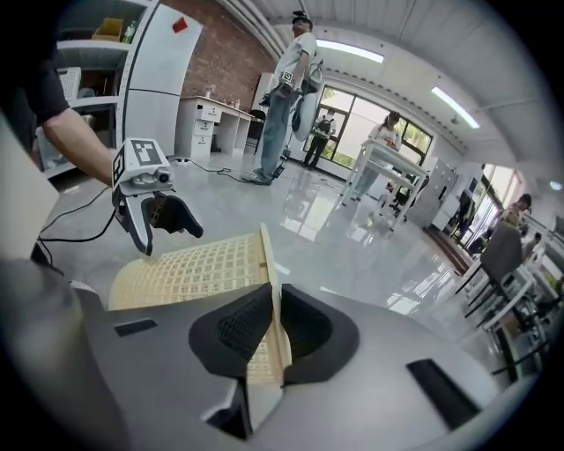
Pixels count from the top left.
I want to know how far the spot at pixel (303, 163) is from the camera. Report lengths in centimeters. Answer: Its depth is about 373.9 cm.
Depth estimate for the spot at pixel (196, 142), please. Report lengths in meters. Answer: It's roughly 1.411 m from the lens.
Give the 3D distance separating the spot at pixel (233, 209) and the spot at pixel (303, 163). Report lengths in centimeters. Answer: It's about 356.7 cm.
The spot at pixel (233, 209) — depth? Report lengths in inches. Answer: Depth: 28.8 in.
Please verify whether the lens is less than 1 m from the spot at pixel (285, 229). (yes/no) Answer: Yes.
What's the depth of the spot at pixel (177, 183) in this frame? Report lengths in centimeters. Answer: I'd say 79.4 cm.
